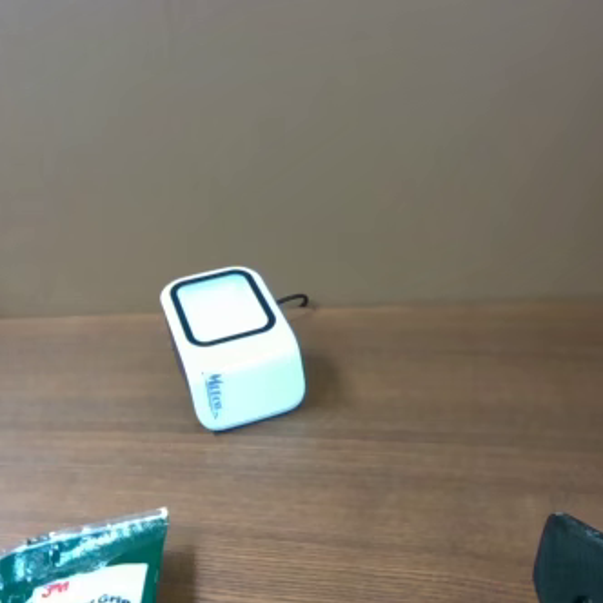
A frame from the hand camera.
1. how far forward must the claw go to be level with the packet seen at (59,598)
138 millimetres.
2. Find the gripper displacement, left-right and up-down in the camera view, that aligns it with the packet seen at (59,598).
Left: 98 millimetres, down: 175 millimetres.
